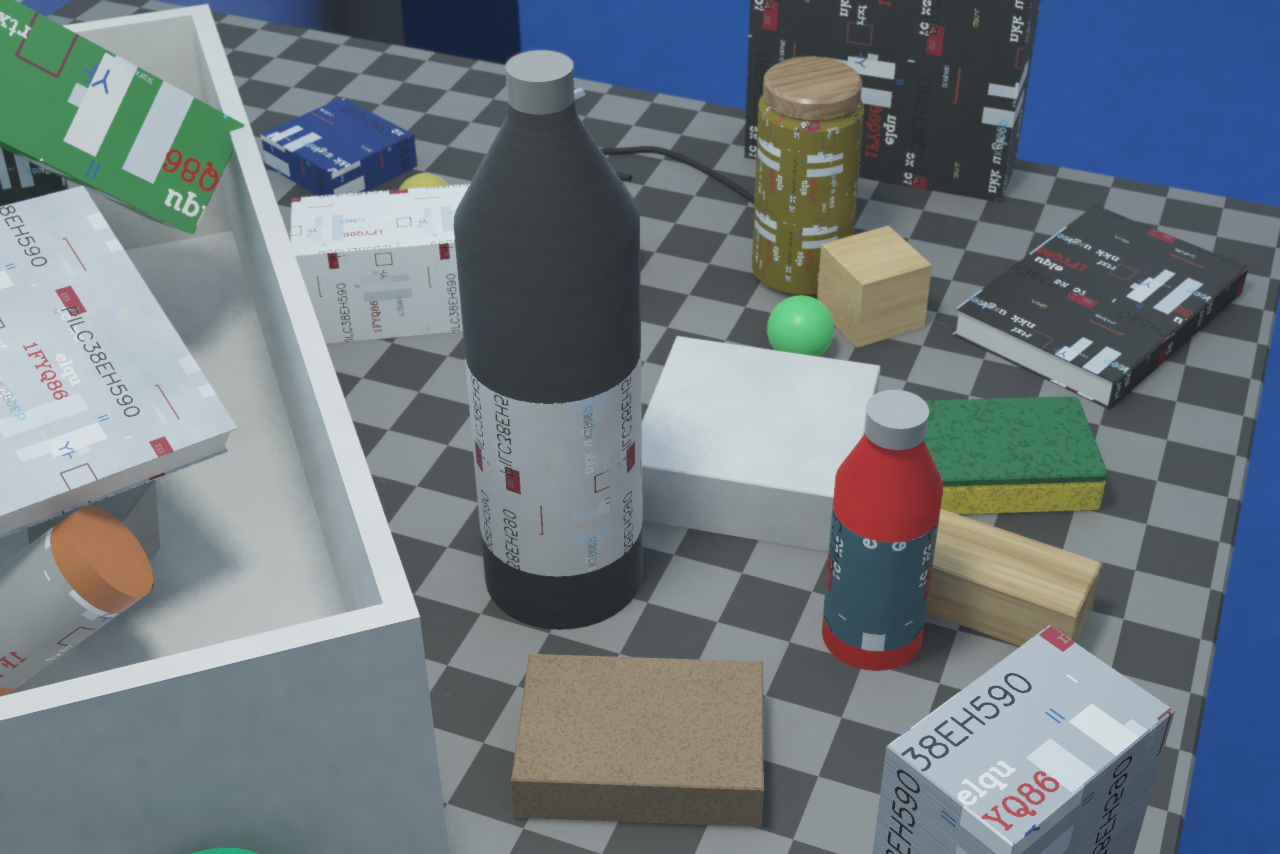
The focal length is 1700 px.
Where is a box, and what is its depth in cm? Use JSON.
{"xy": [380, 262], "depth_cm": 108.2}
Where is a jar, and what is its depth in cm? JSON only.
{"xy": [805, 169], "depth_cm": 108.5}
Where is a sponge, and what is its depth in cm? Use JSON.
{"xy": [1015, 455], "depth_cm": 97.9}
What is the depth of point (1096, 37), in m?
3.323
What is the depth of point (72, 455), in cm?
81.7
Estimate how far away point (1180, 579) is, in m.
0.940
